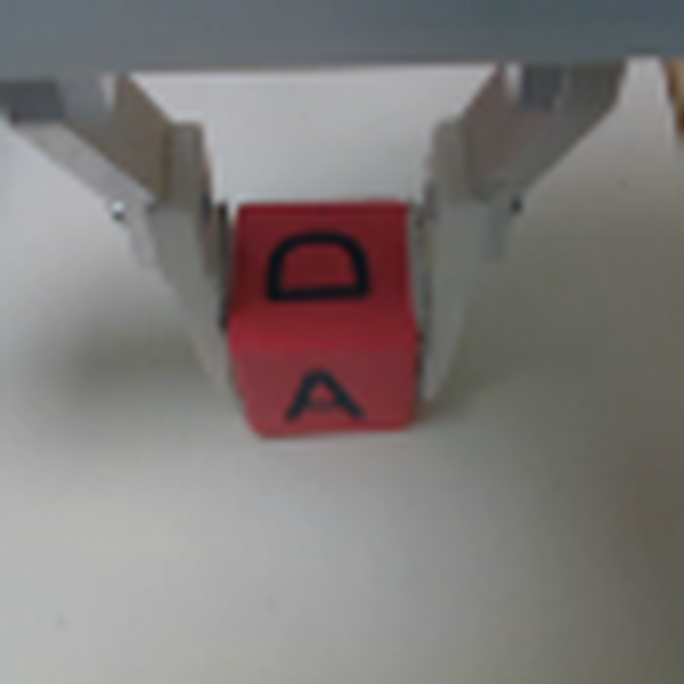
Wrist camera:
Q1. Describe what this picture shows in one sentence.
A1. A red cube with the black letters D and A on it sits between two grey gripper fingers on a pale surface.

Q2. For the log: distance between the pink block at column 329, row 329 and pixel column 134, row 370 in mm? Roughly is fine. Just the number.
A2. 50

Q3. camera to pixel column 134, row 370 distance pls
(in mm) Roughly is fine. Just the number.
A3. 194

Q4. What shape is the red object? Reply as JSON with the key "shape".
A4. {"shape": "cube"}

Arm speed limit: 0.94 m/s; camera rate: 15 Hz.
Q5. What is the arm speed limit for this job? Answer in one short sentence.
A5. The arm speed limit is 0.94 m/s.

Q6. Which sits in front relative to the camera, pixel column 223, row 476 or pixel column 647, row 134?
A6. pixel column 223, row 476

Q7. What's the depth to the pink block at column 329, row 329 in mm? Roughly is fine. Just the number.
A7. 172

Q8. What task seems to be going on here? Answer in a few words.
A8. Grasping a red lettered cube.

